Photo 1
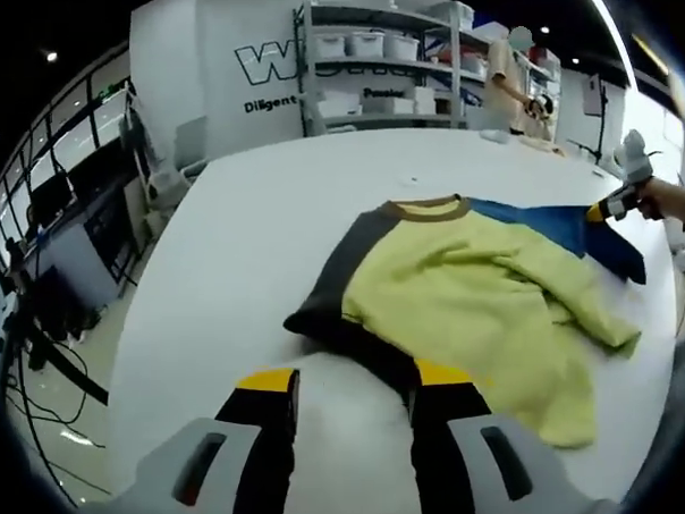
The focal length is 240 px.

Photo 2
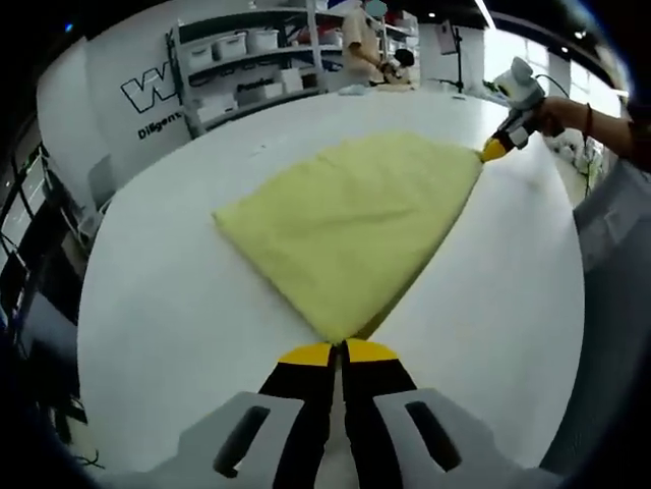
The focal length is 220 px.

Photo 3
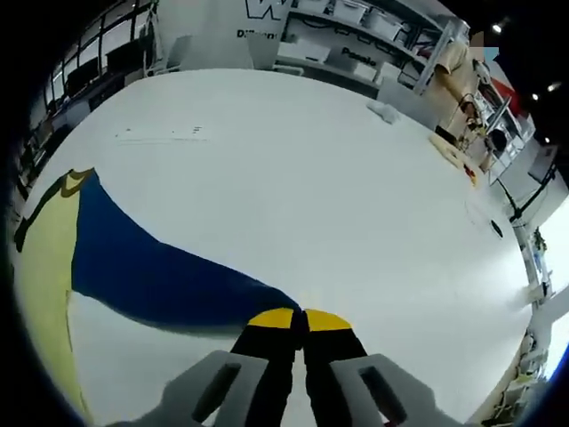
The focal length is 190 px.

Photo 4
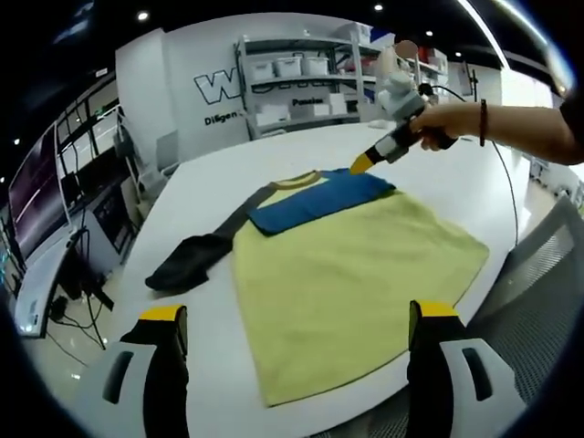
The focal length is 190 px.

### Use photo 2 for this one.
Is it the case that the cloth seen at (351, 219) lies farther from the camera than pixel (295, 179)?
No.

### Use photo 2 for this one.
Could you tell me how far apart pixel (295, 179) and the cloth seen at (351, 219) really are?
Somewhere around 11.6 cm.

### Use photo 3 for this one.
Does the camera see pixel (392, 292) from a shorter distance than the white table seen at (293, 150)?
Yes.

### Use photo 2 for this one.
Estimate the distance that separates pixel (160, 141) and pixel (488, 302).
268.5 cm or so.

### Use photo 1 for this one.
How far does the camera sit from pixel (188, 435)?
It's roughly 4.6 cm from the lens.

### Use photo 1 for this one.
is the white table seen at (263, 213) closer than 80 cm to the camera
Yes.

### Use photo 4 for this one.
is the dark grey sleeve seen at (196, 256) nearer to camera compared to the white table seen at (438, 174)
Yes.

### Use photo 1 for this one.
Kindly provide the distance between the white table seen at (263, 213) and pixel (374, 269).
22.2 cm

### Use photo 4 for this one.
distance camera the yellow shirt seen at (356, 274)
Looks like 22.9 cm.

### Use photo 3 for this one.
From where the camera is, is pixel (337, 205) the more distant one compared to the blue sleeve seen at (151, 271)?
Yes.

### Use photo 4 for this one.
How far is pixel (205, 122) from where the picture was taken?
I'd say 215.1 cm.

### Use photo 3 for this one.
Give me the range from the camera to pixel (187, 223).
That's 18.9 cm.

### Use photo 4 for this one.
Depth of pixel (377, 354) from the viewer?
14.2 cm or so.

